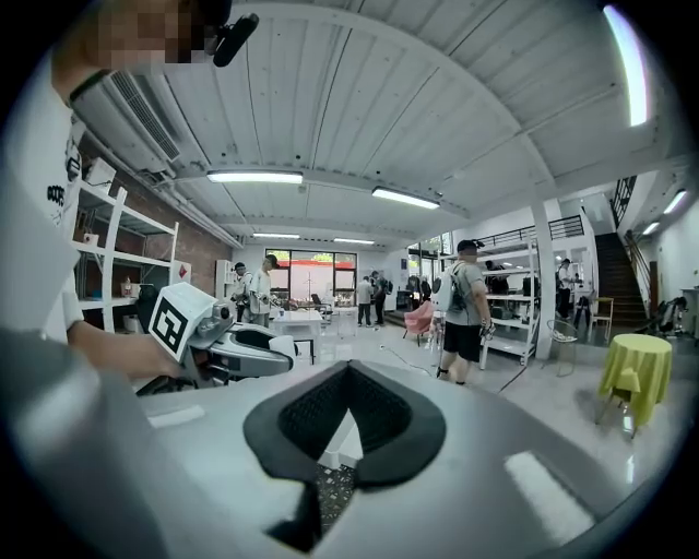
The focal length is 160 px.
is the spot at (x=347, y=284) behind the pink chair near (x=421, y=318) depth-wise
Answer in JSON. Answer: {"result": true}
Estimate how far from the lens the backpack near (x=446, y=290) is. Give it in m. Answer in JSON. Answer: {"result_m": 1.48}
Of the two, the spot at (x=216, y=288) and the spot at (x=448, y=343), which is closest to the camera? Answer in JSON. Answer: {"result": "spot at (x=448, y=343)"}
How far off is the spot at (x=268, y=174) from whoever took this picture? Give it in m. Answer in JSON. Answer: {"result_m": 1.58}
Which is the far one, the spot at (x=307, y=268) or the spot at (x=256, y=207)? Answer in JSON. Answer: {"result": "spot at (x=307, y=268)"}
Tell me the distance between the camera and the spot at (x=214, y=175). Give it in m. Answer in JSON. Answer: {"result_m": 1.38}
